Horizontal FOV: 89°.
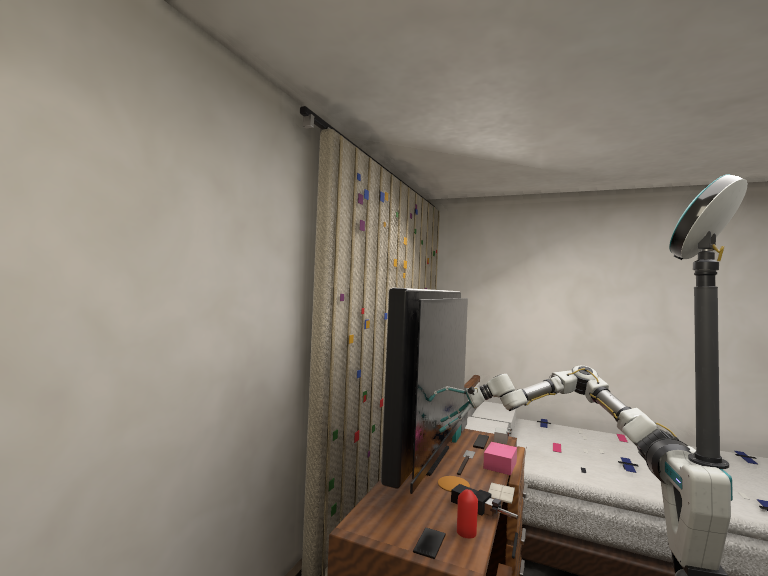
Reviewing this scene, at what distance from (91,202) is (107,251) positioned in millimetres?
153

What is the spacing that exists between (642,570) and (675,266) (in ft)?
7.716

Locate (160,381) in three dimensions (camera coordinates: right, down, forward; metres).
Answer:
(-0.814, 0.340, 1.427)

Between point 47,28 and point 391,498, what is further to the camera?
point 391,498

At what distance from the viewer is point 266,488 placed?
1996mm

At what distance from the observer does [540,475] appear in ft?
8.273

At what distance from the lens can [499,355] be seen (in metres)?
3.905

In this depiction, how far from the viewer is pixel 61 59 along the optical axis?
1107 mm

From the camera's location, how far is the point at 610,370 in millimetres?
3526

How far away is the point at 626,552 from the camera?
231.4cm

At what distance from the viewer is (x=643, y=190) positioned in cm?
345.4

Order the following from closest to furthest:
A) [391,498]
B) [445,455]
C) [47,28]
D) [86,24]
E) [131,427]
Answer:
[47,28], [86,24], [131,427], [391,498], [445,455]

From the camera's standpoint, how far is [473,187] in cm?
366.9

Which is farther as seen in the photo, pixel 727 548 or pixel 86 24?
pixel 727 548

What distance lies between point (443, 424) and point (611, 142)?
2.042 metres

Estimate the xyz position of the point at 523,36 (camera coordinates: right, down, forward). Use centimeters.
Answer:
(53.3, -96.1, 149.8)

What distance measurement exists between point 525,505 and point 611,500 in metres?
0.496

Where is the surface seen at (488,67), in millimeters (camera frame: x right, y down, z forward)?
(457, -964, 1713)

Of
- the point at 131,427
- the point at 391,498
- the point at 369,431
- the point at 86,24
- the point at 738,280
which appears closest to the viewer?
the point at 86,24

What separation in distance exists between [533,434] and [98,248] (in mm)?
3237

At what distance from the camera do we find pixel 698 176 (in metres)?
3.076

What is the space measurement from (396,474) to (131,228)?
1276mm

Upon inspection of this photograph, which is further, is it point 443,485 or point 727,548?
point 727,548
